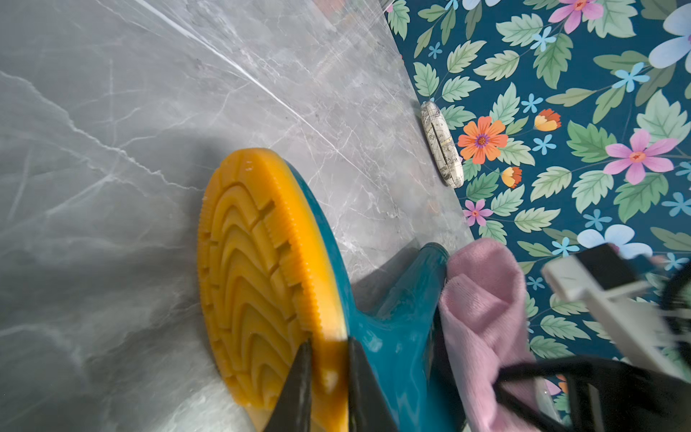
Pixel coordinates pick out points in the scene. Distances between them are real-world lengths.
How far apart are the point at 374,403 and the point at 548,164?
1.912 feet

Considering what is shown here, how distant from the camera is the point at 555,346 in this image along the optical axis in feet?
1.67

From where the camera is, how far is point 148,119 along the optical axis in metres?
0.13

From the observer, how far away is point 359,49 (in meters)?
0.34

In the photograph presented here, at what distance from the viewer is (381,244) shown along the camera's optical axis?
25.1cm

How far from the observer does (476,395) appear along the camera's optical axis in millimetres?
200

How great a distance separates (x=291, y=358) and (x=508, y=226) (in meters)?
0.58

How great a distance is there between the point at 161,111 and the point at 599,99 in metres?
0.62

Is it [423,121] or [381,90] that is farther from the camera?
[423,121]

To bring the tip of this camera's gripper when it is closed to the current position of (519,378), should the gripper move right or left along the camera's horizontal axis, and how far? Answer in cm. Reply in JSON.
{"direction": "right", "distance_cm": 15.5}

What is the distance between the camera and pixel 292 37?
24.4cm

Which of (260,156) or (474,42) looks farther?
(474,42)

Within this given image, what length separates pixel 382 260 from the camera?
24.6 cm

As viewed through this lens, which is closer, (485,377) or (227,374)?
(227,374)

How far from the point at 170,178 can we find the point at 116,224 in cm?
3.3

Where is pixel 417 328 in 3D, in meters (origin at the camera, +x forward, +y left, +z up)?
(0.175, -0.060, -0.076)

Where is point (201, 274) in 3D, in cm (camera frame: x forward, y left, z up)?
(12.5, 6.9, -2.7)

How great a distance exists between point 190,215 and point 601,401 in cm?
29.8

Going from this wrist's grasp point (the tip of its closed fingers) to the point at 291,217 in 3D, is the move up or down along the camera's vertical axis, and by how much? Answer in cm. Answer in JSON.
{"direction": "up", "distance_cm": 5.0}

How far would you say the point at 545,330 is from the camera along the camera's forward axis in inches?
20.25

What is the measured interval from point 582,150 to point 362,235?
48.2 cm

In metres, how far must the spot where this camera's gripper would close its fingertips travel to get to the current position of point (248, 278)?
0.04

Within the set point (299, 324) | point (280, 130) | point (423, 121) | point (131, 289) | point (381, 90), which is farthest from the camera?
point (423, 121)

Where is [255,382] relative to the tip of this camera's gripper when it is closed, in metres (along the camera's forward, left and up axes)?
(0.010, 0.034, -0.017)

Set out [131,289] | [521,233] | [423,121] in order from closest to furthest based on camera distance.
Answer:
1. [131,289]
2. [423,121]
3. [521,233]

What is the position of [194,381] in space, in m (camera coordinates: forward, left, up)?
(0.117, 0.068, -0.075)

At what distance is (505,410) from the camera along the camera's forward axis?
20.3cm
